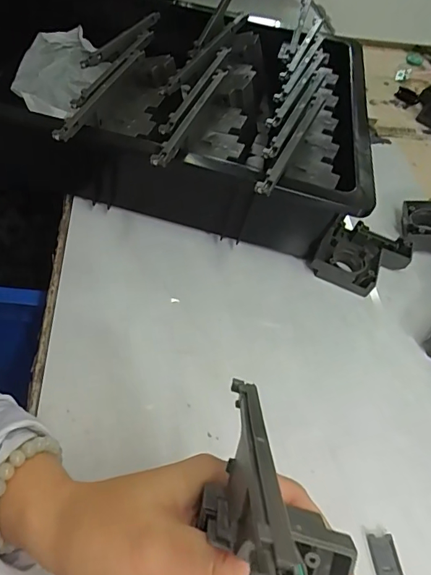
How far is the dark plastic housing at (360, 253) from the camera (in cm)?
41.6
